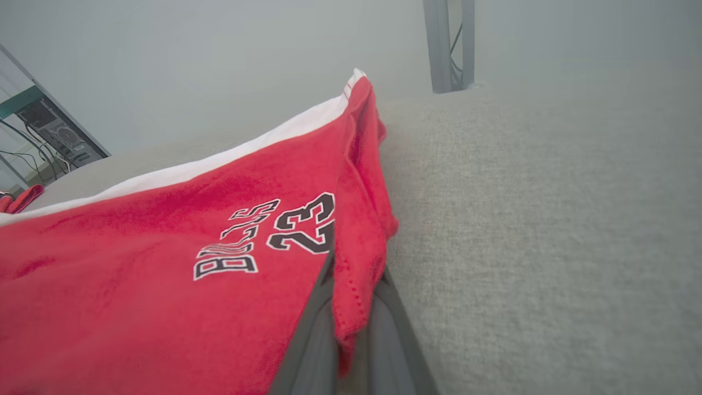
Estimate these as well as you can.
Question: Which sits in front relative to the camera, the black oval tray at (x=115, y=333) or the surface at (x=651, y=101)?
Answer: Not found

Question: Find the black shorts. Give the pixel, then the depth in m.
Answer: No black shorts in this image

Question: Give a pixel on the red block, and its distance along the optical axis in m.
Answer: Red block not visible

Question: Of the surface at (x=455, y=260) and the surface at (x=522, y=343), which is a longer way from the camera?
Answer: The surface at (x=455, y=260)

